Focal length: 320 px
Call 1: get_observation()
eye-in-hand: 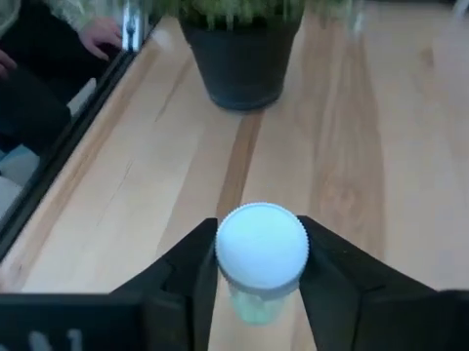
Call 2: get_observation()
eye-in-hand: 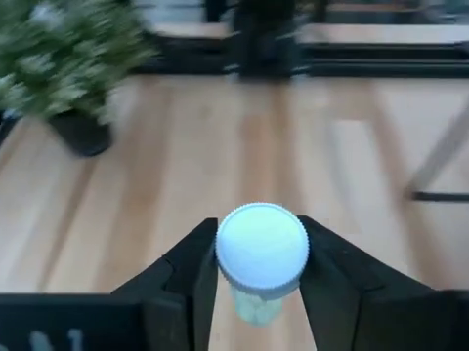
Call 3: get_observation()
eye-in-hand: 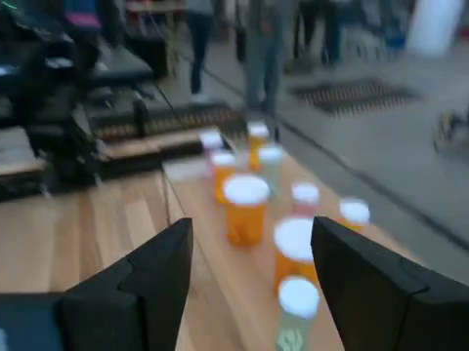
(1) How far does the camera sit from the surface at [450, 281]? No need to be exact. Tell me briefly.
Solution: The scene depth at the surface at [450, 281] is 0.06 m.
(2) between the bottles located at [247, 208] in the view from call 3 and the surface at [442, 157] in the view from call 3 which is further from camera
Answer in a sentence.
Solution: Comparing the surface at [442, 157] in the view from call 3 and the bottles located at [247, 208] in the view from call 3, the more distant object is the surface at [442, 157] in the view from call 3.
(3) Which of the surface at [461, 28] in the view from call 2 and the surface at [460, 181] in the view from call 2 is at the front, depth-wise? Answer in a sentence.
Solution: Looking at the surface at [461, 28] in the view from call 2 and the surface at [460, 181] in the view from call 2, what sits nearer the lens is the surface at [460, 181] in the view from call 2.
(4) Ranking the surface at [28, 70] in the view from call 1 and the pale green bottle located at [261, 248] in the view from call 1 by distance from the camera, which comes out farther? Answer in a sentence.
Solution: Of the surface at [28, 70] in the view from call 1 and the pale green bottle located at [261, 248] in the view from call 1, the more distant from the viewpoint is the surface at [28, 70] in the view from call 1.
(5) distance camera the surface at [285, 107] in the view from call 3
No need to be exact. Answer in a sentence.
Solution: Looking through the camera, the surface at [285, 107] in the view from call 3 is about 3.53 m away.
